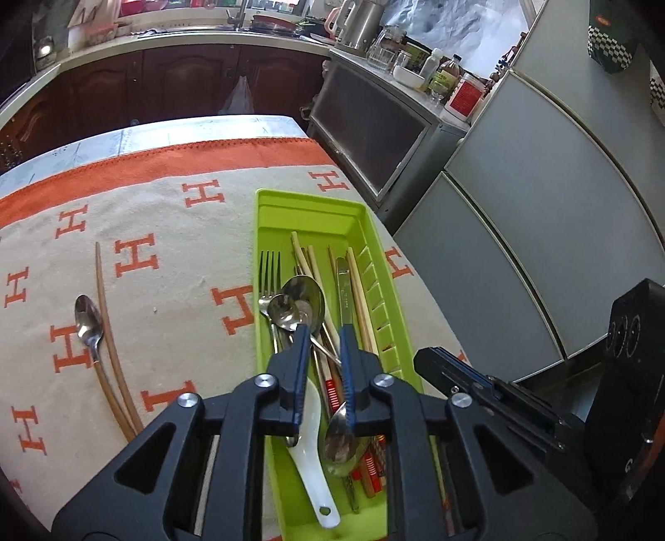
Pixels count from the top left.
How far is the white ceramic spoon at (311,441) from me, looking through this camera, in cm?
14.9 cm from the camera.
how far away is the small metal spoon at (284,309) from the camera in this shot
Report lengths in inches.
I'd estimate 8.0 in.
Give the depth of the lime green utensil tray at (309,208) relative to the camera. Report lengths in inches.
I'd say 10.1 in.
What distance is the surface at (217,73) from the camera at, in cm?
Somewhere near 69.0 cm.
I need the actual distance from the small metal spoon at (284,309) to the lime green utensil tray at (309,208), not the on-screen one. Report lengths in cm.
Somewhere around 10.9 cm.
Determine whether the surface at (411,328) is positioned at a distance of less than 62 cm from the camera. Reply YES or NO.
YES
